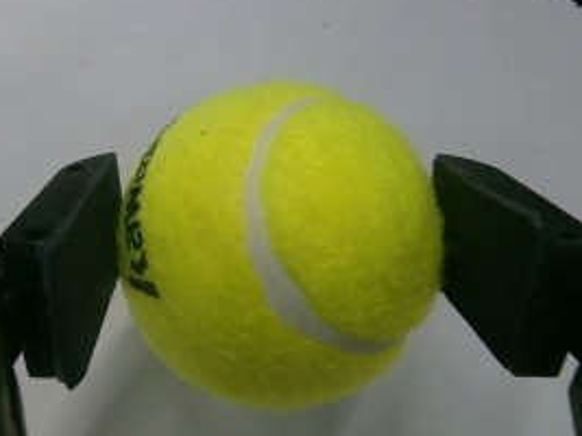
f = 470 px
- Which is nearer in depth, the point at (x=262, y=216) or the point at (x=107, y=323)?
- The point at (x=262, y=216).
- Please compare the point at (x=463, y=245) and the point at (x=158, y=362) and say which is nearer to the camera.
- The point at (x=463, y=245).
- how much deeper in the frame is the point at (x=434, y=62) than the point at (x=434, y=275)
Round it.
- 12 cm.
- depth from camera for the point at (x=223, y=140)
Round it.
- 9 cm.
- Based on this photo, what's the distance between the point at (x=107, y=323) and the point at (x=434, y=275)? Round it.
- 9 cm.
- How far apart, point to point, are the point at (x=158, y=362) and the point at (x=223, y=140)? Round it.
- 8 cm.
